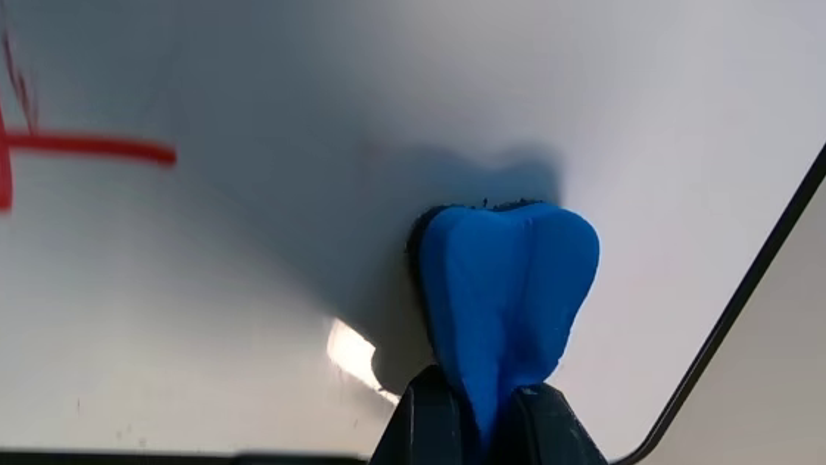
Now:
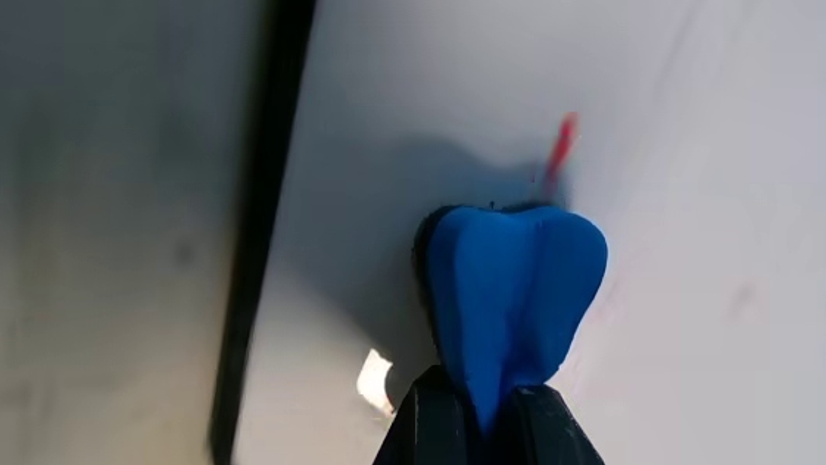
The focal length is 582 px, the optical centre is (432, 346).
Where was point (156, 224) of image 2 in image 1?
out of view
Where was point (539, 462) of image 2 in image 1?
on the gripper
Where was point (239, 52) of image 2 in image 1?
out of view
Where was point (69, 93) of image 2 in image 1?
out of view
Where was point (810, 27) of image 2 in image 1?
out of view
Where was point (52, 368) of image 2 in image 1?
out of view
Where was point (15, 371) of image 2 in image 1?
out of view
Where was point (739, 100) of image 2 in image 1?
out of view
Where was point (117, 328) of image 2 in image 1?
out of view
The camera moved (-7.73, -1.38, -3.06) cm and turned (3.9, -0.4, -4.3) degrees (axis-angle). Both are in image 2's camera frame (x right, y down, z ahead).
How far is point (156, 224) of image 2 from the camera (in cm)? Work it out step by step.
Match in image 1: out of view, so can't triangulate
Depth by eye: about 9.6 cm
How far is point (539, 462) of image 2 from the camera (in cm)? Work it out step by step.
Match in image 1: it moves with the camera, so can't triangulate
Depth by eye: about 9.3 cm
